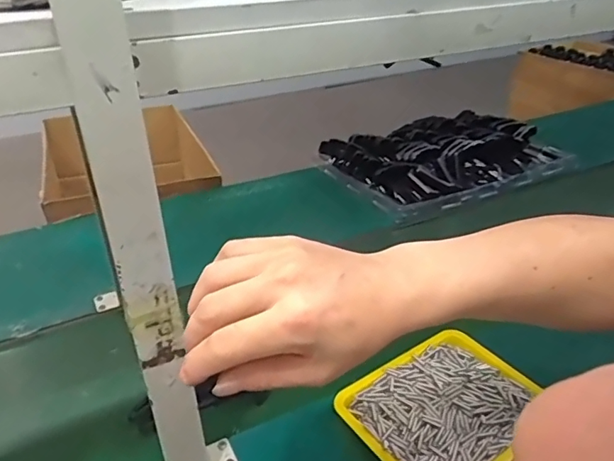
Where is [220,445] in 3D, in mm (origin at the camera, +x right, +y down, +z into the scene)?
(-97, 243, 592)

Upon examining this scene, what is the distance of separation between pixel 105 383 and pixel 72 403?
0.141 ft

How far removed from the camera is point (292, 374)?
30.3 cm

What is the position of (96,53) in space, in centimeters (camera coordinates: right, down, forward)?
(-13.0, -11.0, 32.4)

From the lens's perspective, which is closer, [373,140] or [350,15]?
[350,15]

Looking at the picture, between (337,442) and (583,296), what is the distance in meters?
0.333

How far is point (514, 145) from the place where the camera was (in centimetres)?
120.9

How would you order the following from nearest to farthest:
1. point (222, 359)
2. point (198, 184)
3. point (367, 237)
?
point (222, 359), point (367, 237), point (198, 184)

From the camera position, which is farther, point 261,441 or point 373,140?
point 373,140

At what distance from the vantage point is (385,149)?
1228 millimetres

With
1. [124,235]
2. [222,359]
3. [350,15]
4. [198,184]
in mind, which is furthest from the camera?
[198,184]

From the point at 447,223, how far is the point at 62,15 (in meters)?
0.865

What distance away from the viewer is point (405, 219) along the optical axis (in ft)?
3.361

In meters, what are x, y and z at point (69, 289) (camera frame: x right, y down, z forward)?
(-0.384, 0.096, 0.846)

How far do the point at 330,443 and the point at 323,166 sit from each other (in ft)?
2.607

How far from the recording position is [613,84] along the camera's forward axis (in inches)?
76.63

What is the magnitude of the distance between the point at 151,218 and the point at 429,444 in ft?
1.300

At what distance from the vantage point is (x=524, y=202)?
1.146m

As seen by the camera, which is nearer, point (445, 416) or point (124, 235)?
point (124, 235)

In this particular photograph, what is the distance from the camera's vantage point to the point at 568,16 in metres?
0.541

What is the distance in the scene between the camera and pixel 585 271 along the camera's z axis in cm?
34.6

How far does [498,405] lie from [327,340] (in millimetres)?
411

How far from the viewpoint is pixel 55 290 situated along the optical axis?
2.776 ft
